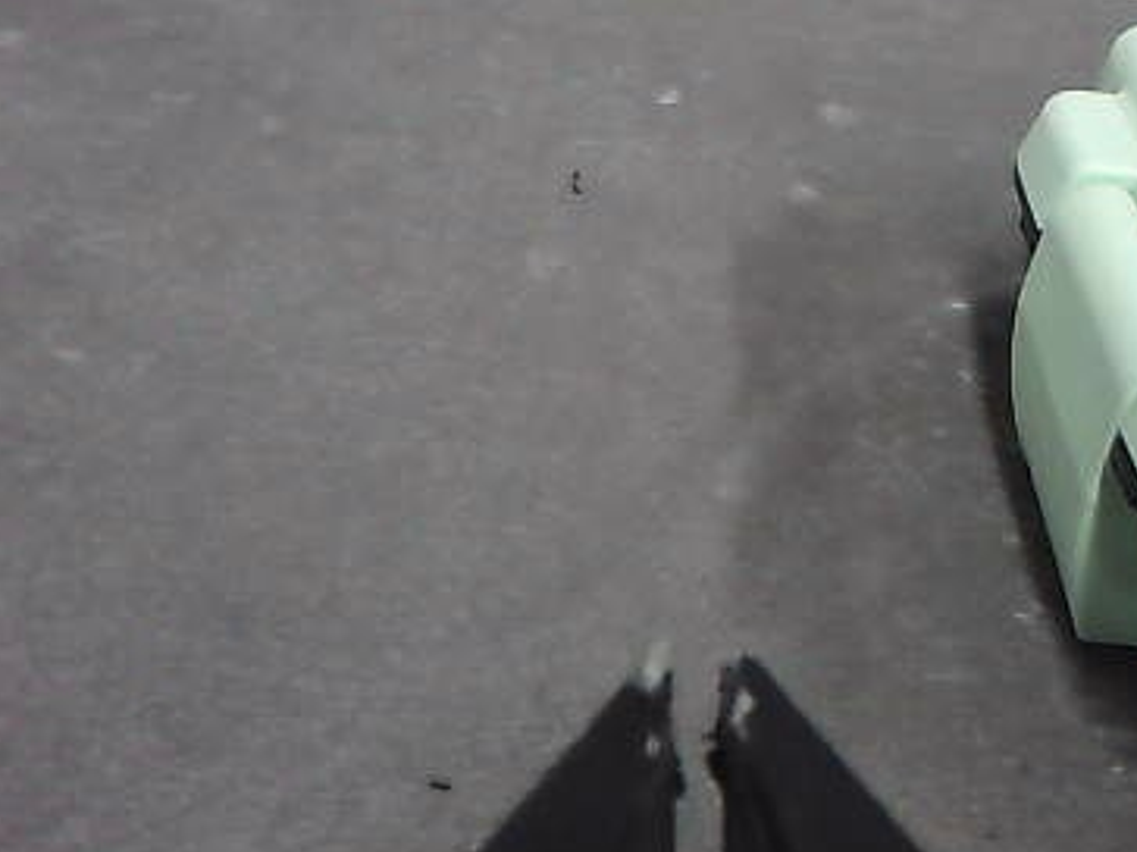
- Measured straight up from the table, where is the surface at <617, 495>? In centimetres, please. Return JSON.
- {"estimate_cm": 0.0}
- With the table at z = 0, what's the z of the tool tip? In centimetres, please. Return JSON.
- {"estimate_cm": 11.7}
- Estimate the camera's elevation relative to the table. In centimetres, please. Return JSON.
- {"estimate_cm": 20.9}
